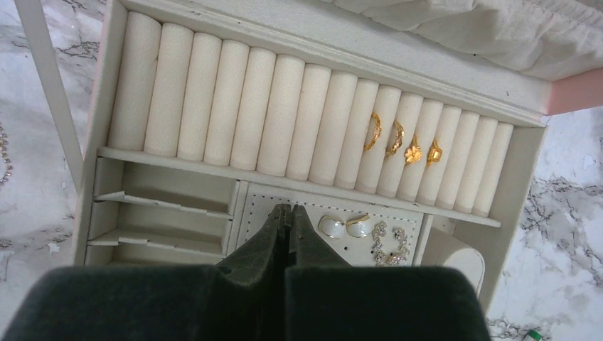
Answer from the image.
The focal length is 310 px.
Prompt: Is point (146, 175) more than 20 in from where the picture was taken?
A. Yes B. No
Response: B.

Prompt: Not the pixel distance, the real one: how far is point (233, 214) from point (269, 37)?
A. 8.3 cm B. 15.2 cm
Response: A.

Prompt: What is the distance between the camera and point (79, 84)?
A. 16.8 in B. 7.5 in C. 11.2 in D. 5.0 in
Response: B.

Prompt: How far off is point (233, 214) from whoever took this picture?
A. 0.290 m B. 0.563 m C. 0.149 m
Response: C.

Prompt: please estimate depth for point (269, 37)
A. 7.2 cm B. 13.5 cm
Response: B.

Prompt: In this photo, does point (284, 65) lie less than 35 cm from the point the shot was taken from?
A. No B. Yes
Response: B.

